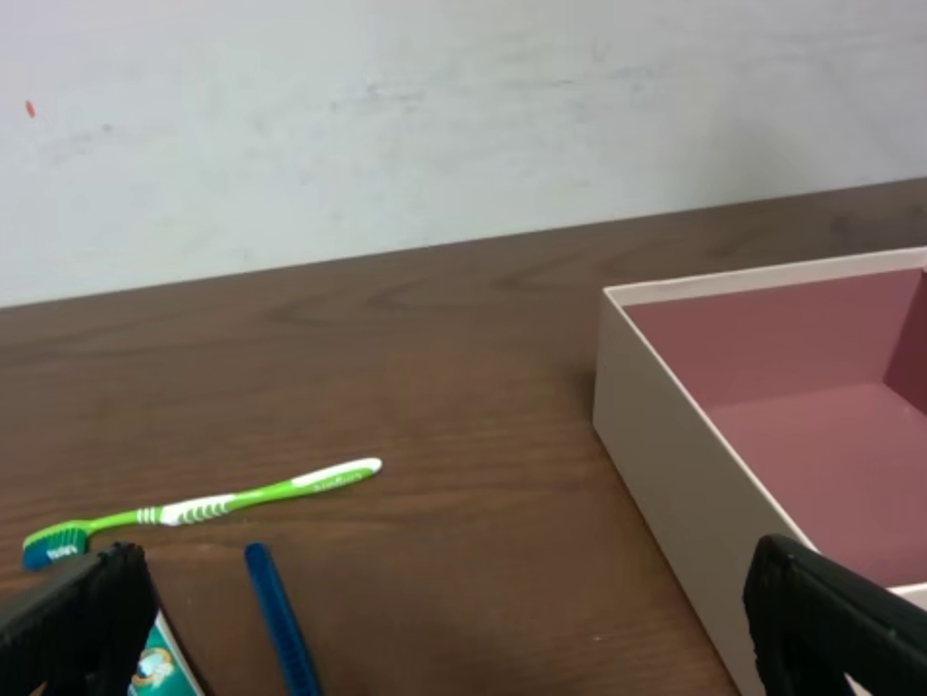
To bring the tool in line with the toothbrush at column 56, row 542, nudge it left.
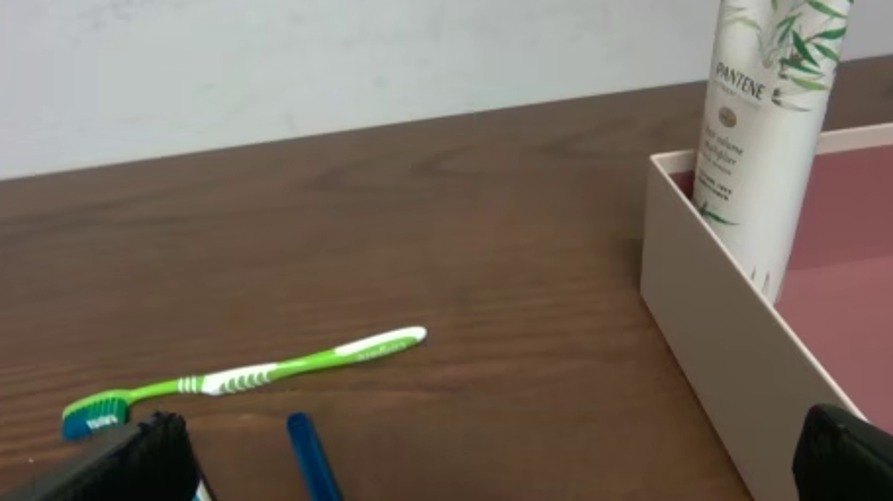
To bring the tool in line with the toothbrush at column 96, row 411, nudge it left.
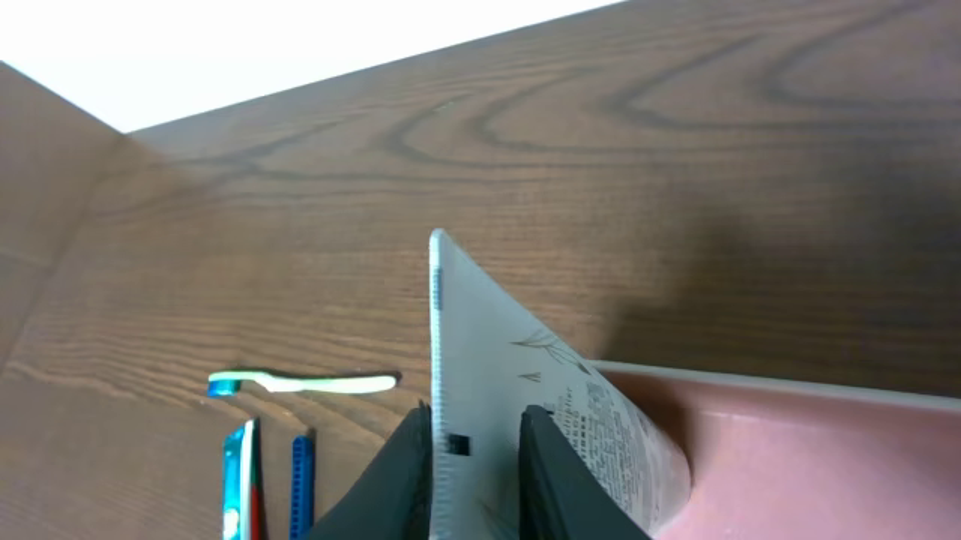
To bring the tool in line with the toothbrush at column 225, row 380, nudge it left.
